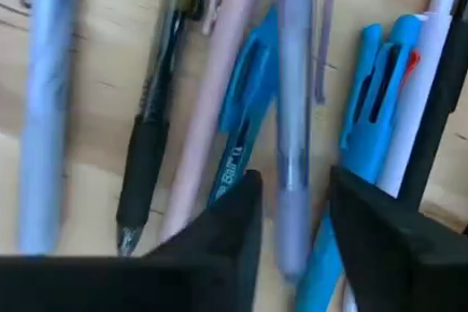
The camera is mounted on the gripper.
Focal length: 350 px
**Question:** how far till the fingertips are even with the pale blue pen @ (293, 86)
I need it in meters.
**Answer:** About 0.008 meters

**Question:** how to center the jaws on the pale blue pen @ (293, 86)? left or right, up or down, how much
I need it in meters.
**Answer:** 0.001 meters left, 0.028 meters up

